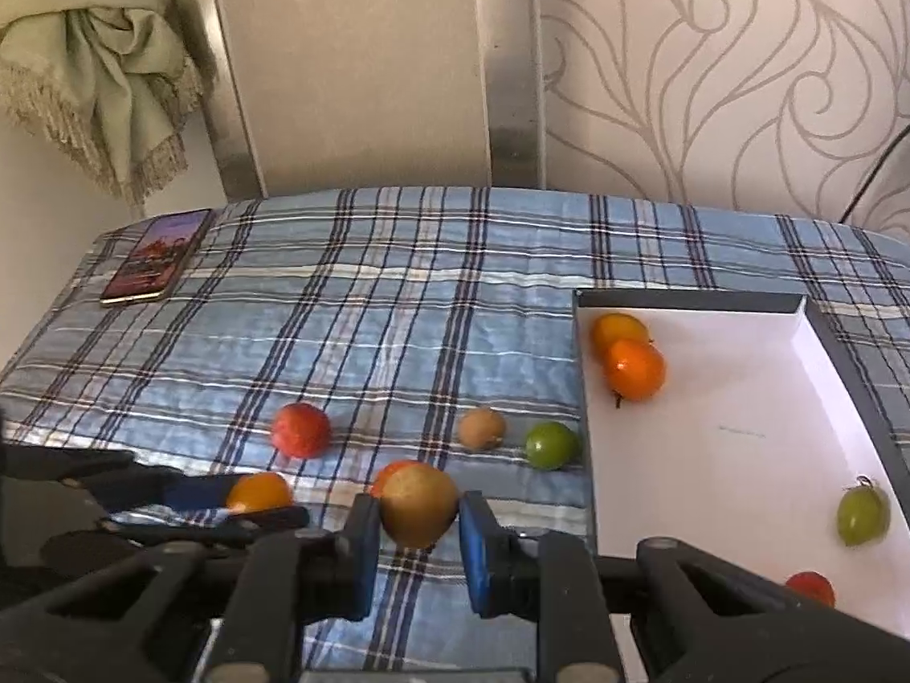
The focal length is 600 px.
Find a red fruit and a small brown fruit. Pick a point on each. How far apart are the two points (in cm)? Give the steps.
Red fruit: pixel (299, 427), depth ≈ 33.3 cm
Small brown fruit: pixel (420, 500), depth ≈ 13.4 cm
Difference in the image plane ≈ 6.7 cm
Depth difference = 33.3 − 13.4 = 19.9 cm
Total distance = √(difference in the image plane² + depth difference²) = √(6.7² + 19.9²) = 21.0 cm
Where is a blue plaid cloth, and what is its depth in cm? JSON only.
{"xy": [397, 311], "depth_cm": 44.9}
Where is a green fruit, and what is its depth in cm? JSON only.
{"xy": [862, 511], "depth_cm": 23.3}
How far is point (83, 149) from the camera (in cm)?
53.2
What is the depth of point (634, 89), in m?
0.570
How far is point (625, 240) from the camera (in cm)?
48.6
